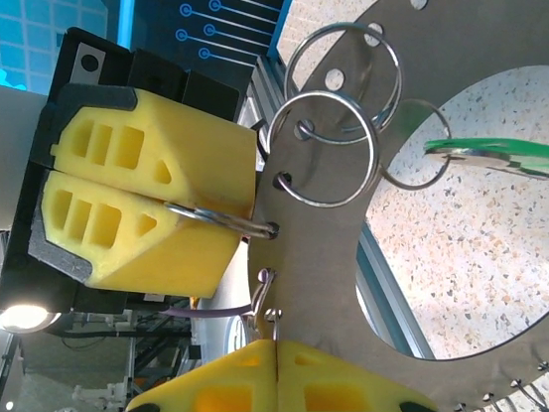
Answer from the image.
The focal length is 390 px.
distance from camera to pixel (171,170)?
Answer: ~8.4cm
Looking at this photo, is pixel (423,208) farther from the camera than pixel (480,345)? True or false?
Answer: true
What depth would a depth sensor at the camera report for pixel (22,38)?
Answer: ~55.0cm
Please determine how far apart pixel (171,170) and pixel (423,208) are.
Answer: ~19.9cm
